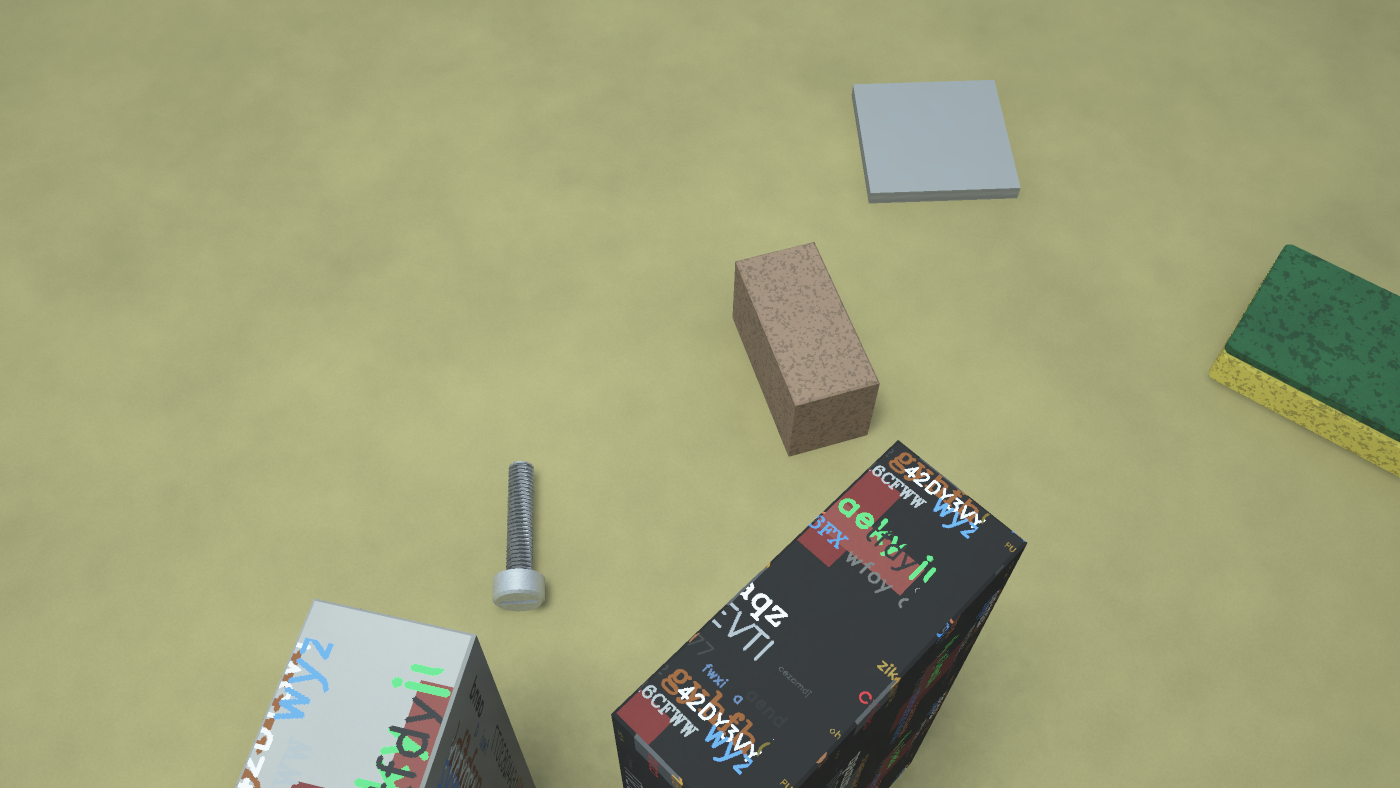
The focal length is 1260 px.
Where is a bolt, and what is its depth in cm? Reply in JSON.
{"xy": [519, 570], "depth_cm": 45.6}
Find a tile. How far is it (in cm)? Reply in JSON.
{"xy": [934, 142], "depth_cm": 58.3}
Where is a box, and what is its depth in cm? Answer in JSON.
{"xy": [803, 349], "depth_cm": 48.2}
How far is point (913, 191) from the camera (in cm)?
56.7
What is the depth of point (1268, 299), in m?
0.514
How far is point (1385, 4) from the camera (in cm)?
64.5
